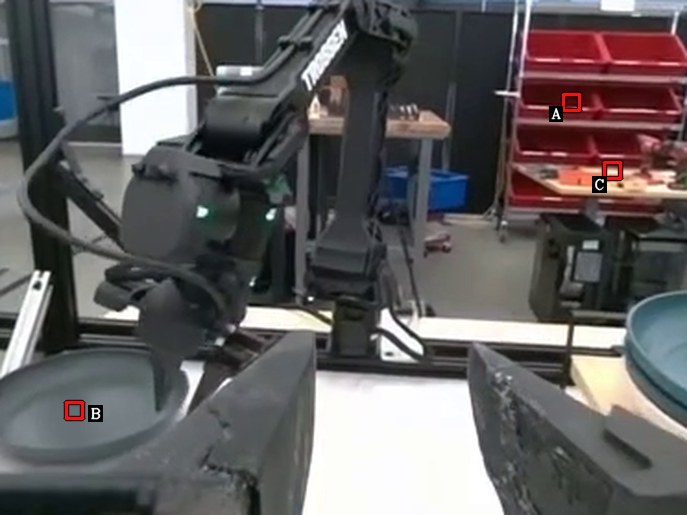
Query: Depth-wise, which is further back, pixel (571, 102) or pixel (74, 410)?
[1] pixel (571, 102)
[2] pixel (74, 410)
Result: 1
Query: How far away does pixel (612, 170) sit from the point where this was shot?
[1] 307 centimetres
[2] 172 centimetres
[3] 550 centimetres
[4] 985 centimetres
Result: 1
